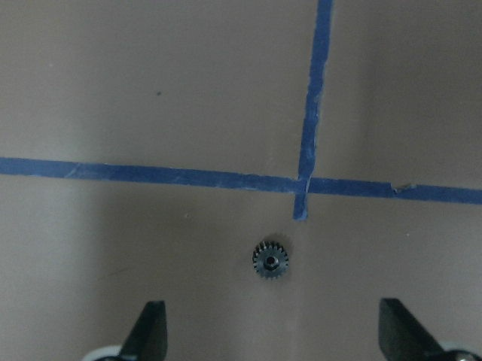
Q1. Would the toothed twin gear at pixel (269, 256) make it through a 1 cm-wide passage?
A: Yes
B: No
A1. B: No

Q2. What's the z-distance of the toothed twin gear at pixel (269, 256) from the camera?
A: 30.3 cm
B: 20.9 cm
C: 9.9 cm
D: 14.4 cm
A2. B: 20.9 cm

